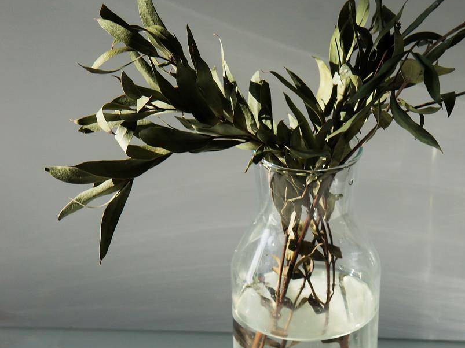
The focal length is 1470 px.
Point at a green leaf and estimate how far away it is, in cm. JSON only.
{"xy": [182, 139], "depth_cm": 77.0}
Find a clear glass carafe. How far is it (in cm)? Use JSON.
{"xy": [304, 344], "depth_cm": 88.2}
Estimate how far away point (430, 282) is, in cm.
109.3
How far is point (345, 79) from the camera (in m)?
0.81
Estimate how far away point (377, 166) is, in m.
1.03
